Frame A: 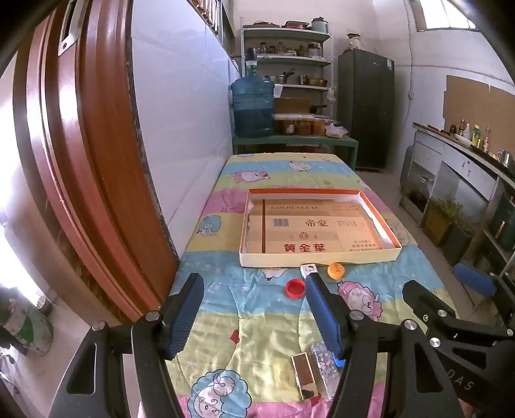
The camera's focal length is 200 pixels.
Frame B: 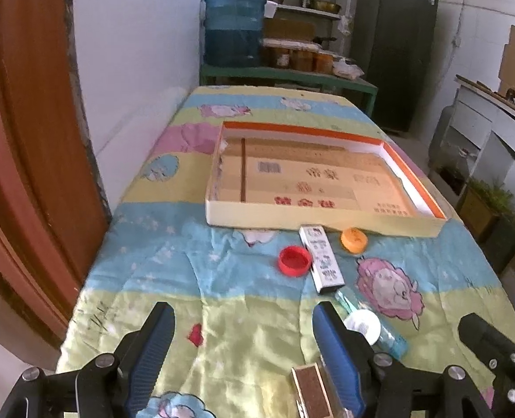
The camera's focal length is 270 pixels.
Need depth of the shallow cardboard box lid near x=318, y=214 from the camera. 27.6 cm
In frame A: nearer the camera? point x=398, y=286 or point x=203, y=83 point x=398, y=286
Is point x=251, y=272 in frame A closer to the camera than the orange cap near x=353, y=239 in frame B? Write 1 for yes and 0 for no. 0
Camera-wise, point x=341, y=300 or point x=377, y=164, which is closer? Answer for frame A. point x=341, y=300
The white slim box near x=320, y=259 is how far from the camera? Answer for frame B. 24.7 cm
